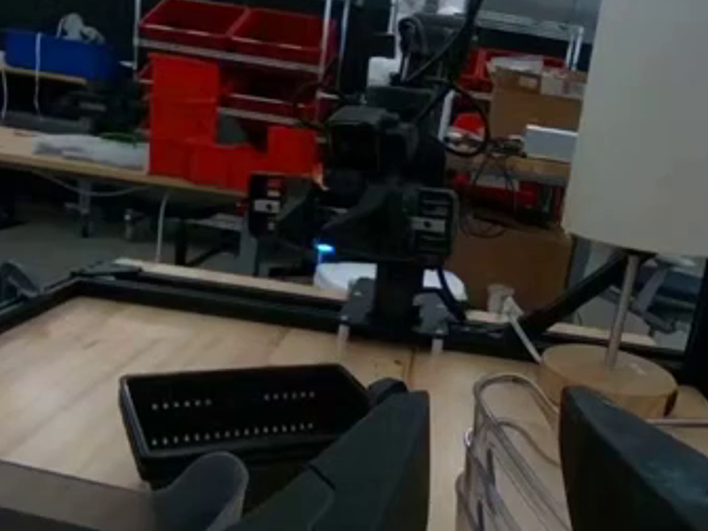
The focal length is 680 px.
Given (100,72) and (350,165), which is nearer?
(350,165)

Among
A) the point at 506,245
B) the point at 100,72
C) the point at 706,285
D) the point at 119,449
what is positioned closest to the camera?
the point at 119,449

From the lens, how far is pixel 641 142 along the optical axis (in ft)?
1.888

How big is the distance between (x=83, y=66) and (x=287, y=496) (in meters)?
4.099

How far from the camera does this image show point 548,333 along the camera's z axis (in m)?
0.789

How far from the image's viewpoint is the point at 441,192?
54.7cm

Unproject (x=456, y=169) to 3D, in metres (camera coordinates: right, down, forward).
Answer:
(0.343, -0.315, 2.249)

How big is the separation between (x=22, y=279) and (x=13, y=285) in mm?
12

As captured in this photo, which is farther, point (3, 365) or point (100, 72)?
point (100, 72)

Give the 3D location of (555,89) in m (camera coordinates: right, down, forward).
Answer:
(0.698, -0.607, 2.318)

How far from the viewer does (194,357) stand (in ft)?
2.194

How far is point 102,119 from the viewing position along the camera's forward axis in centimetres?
354.7

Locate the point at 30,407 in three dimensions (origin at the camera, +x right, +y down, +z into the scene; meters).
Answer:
(-0.238, 0.107, 0.535)

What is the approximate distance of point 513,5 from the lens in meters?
4.548

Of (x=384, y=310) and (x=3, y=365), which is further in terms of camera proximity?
(x=384, y=310)

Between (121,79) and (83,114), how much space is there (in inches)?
12.48

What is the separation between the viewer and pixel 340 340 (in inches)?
29.91

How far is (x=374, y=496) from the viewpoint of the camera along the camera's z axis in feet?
0.221

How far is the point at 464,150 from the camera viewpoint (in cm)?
219.3

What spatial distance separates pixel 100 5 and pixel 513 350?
442.1cm

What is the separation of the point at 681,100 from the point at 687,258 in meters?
0.140

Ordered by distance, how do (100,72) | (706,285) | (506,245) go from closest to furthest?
(706,285) < (506,245) < (100,72)

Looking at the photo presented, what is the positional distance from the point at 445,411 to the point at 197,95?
182.7cm
